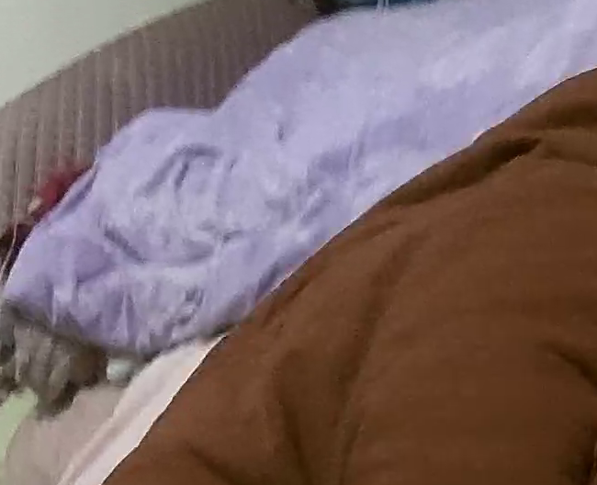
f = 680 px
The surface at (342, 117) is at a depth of 0.982 metres.
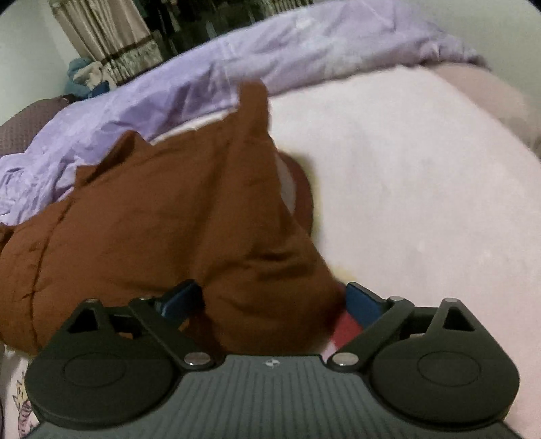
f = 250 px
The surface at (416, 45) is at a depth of 0.323 metres.
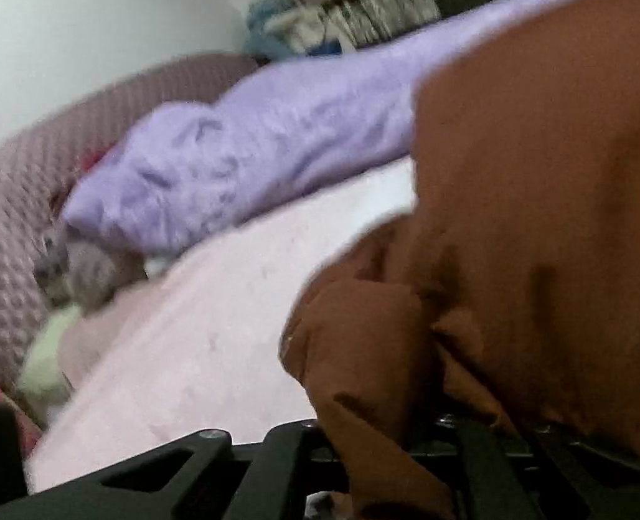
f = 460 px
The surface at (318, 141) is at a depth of 0.644 metres.
